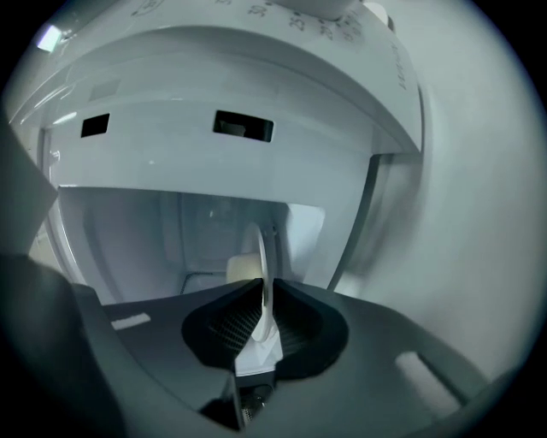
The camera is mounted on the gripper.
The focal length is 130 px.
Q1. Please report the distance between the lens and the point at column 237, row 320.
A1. The depth is 7.1 cm.

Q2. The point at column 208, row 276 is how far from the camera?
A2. It's about 33.1 cm away.

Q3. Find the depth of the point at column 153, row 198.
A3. Approximately 19.2 cm.

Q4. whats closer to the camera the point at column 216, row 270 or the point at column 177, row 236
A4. The point at column 177, row 236, it seems.

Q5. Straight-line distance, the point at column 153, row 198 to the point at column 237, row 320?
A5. Around 25.7 cm.

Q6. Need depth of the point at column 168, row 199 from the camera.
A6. Depth: 24.1 cm.

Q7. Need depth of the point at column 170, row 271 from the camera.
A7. It's 26.9 cm away.

